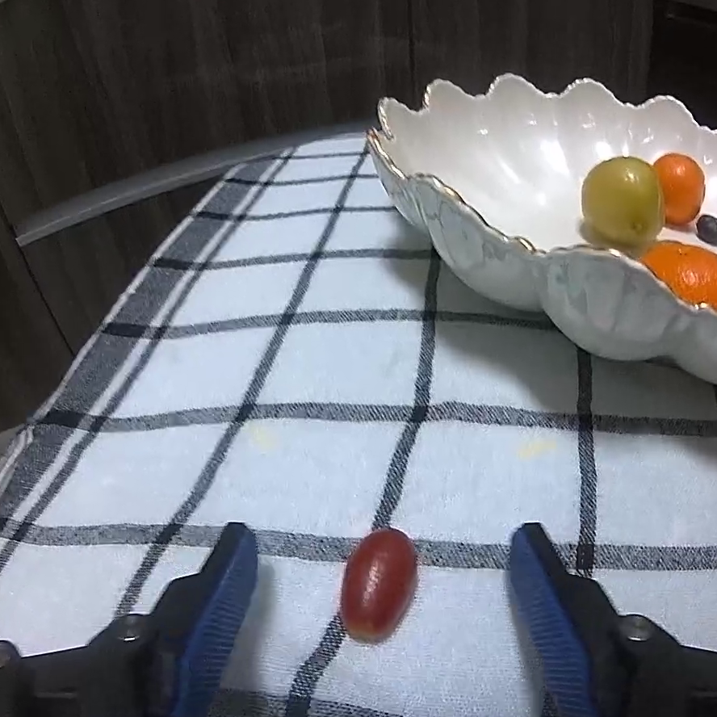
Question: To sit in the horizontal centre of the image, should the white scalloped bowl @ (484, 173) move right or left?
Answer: left

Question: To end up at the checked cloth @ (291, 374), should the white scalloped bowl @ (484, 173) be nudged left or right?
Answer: left

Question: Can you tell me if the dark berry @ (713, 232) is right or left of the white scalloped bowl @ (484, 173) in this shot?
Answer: right

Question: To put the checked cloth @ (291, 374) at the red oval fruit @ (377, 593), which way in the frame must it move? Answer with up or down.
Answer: down

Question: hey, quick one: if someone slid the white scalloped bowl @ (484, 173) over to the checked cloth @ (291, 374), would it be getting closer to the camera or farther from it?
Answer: closer

